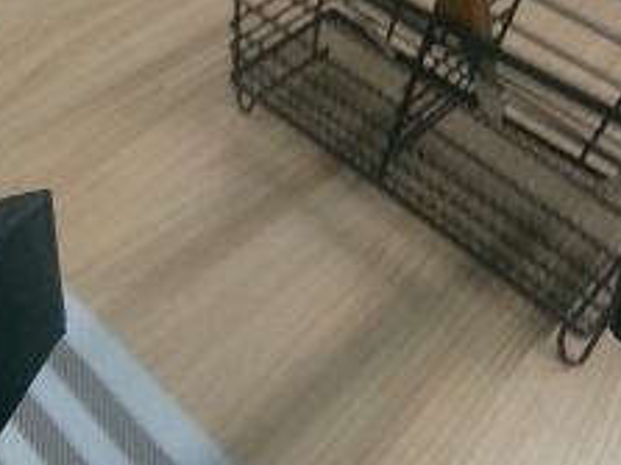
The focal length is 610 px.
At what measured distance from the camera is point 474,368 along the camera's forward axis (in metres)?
0.261

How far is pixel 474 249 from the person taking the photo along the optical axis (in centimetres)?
27.1

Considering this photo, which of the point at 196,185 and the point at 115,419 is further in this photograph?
the point at 196,185

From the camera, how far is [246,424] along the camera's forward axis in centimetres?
24.0

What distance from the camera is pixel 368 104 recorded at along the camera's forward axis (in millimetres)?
337

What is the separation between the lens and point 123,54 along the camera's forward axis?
0.344 metres

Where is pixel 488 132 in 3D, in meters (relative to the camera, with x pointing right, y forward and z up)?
(0.097, 0.331, 0.055)

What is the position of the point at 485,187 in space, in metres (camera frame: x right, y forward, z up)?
(0.089, 0.311, 0.023)

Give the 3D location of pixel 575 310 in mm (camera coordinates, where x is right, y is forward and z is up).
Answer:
(112, 265, -33)

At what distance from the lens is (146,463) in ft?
0.748

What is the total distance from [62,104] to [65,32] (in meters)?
0.061

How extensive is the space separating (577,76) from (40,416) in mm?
340

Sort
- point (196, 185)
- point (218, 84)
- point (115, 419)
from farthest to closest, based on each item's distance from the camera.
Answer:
point (218, 84)
point (196, 185)
point (115, 419)

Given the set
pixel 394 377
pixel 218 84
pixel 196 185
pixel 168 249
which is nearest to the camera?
pixel 394 377

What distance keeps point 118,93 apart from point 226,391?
7.02 inches

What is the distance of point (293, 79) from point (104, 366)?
0.617 feet

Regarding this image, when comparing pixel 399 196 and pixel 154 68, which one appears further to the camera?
pixel 154 68

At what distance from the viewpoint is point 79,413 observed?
0.235 m

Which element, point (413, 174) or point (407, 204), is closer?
point (407, 204)

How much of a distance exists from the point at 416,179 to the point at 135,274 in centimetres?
14.7

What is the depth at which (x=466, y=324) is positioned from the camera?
0.891 ft

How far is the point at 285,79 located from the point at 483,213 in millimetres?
127

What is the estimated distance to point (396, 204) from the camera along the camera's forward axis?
11.84 inches
